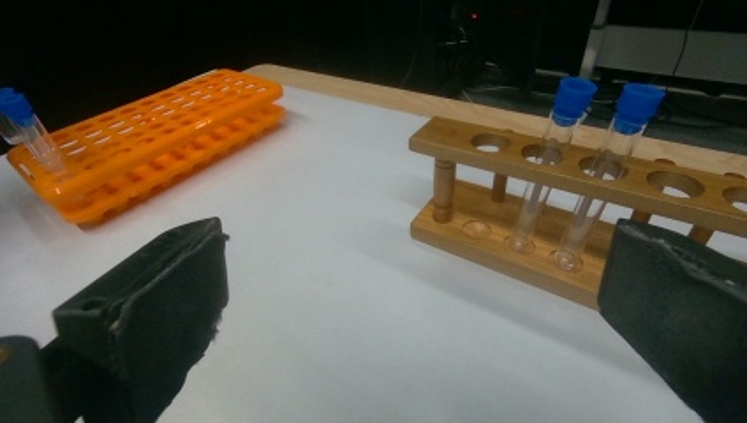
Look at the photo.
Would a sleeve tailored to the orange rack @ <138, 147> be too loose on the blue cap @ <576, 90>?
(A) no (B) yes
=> (B)
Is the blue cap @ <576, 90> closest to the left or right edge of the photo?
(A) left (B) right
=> (B)
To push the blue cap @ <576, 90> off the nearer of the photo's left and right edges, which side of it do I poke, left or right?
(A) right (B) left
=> (B)
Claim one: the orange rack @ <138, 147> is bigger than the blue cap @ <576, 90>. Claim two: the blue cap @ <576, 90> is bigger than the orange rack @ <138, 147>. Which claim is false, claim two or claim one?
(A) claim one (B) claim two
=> (B)
